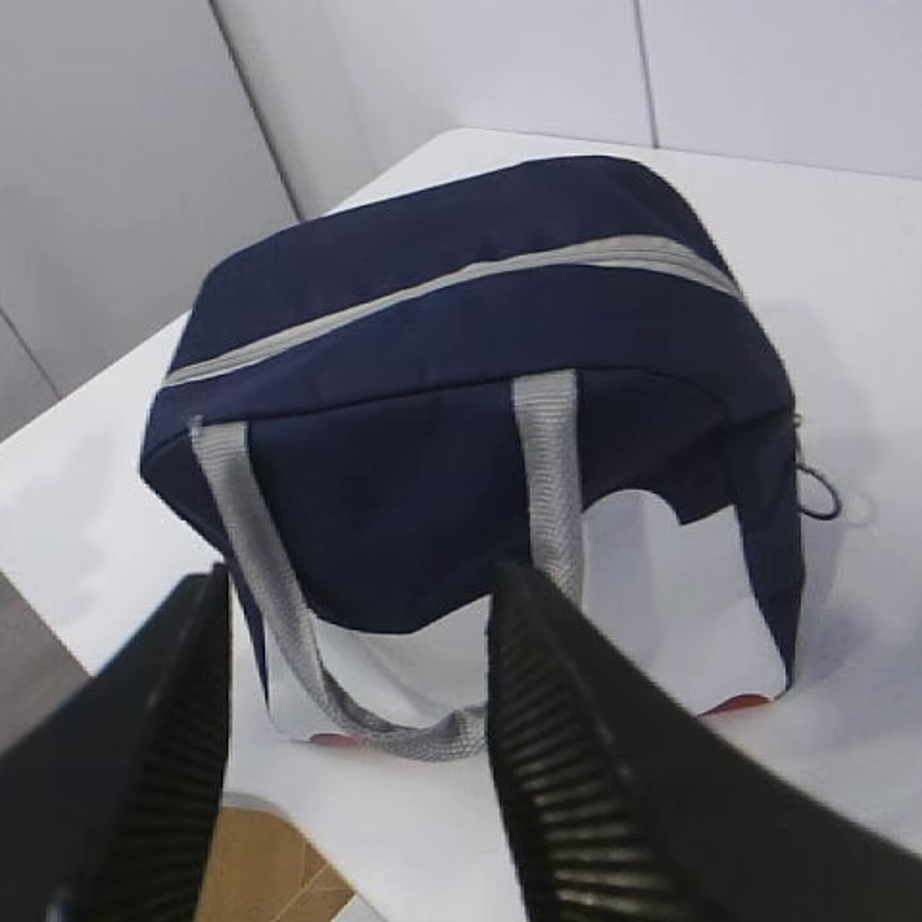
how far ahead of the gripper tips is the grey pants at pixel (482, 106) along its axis The camera can't see the grey pants from here.
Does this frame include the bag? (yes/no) yes
